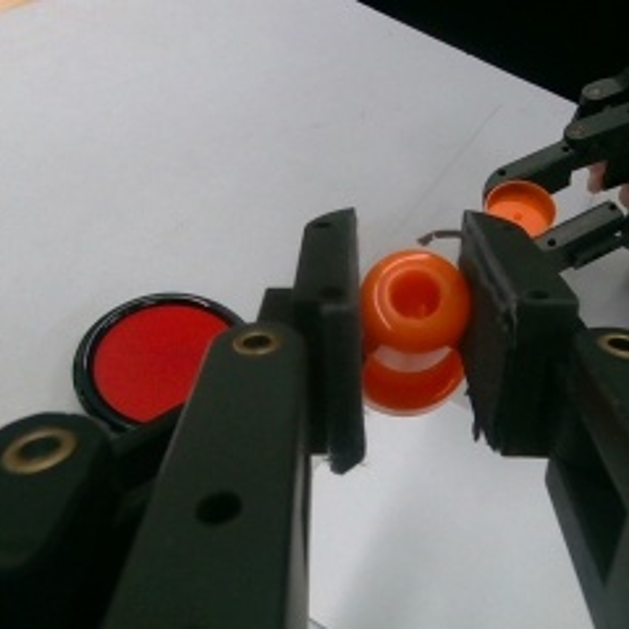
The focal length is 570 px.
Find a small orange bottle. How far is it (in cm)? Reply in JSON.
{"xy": [412, 284], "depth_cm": 10.2}
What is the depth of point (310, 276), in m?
0.085
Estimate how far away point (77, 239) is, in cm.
25.7
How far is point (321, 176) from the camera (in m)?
0.332
